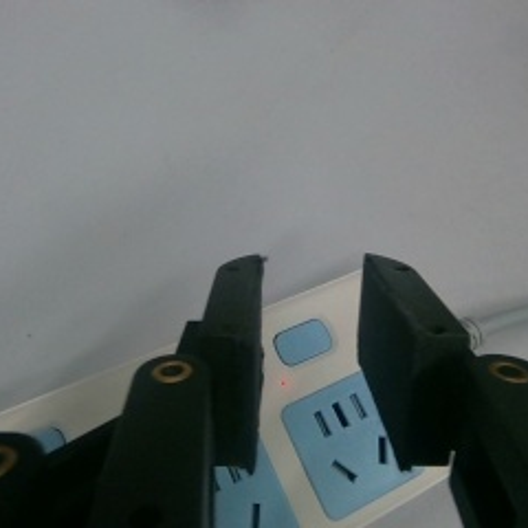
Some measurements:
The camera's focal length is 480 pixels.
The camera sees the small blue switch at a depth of 16 centimeters.
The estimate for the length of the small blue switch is 2 centimeters.
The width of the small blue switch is 1 centimeter.
